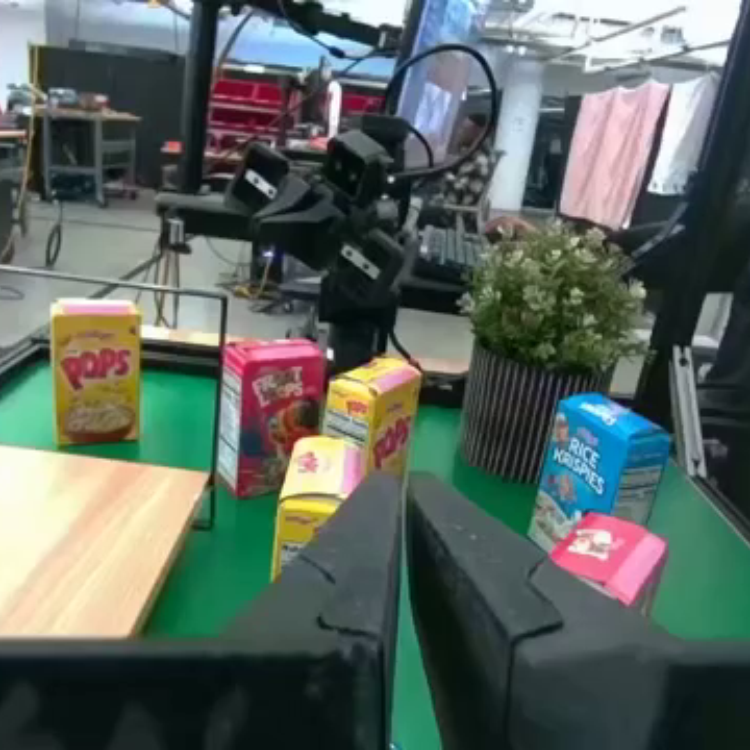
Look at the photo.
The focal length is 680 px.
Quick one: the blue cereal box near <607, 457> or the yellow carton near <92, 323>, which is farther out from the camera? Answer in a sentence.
The farther one is the yellow carton.
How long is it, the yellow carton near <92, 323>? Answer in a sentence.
It comes to about 13 cm.
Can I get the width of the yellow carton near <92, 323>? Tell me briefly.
Somewhere near 7 cm.
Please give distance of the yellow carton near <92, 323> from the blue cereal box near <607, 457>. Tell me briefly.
roughly 42 cm
